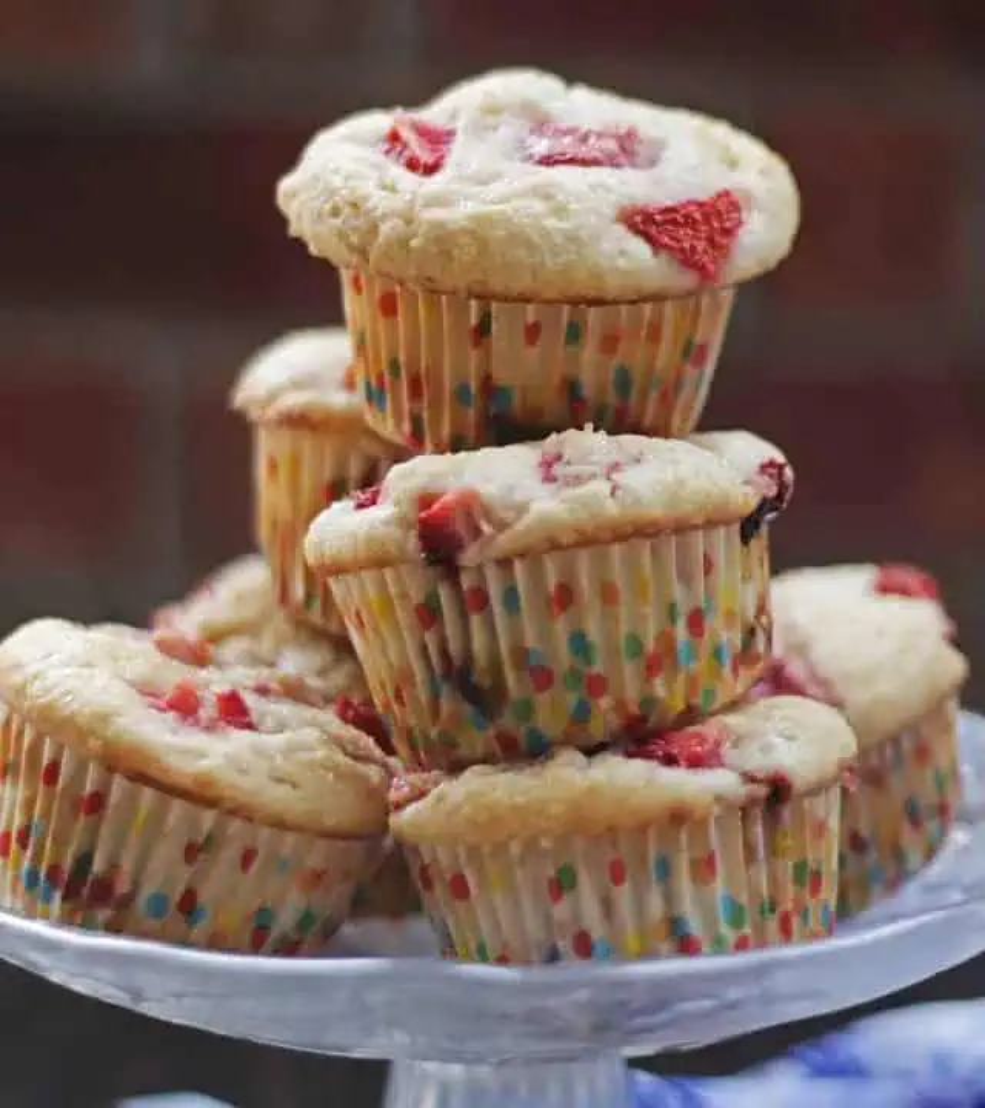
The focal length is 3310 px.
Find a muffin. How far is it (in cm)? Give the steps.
Position in the image: (536, 256)
Edges: (310, 251), (790, 246)
Span in pixels = √((790 - 310)² + (251 - 246)²) = 480 px
True span ≈ 7.5 cm
Depth = focal length × true span / span in pixels = 3310 × 7.5 / 480 = 51.7 cm
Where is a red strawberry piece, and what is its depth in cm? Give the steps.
Position in the image: (588, 146)
Edges: (527, 142), (657, 153)
Span in pixels = √((657 - 527)² + (153 - 142)²) = 130 px
True span ≈ 2.1 cm
Depth = focal length × true span / span in pixels = 3310 × 2.1 / 130 = 53.5 cm
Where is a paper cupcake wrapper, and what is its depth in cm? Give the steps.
Position in the image: (559, 642)
Edges: (365, 673), (768, 611)
Span in pixels = √((768 - 365)² + (673 - 611)²) = 408 px
True span ≈ 6.2 cm
Depth = focal length × true span / span in pixels = 3310 × 6.2 / 408 = 50.3 cm
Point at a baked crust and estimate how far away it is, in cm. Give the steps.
Position in the image: (531, 199)
Edges: (277, 194), (794, 199)
Span in pixels = √((794 - 277)² + (199 - 194)²) = 517 px
True span ≈ 8.0 cm
Depth = focal length × true span / span in pixels = 3310 × 8.0 / 517 = 51.2 cm
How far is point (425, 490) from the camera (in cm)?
49.6
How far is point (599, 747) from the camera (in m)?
0.503
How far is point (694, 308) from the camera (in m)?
0.521
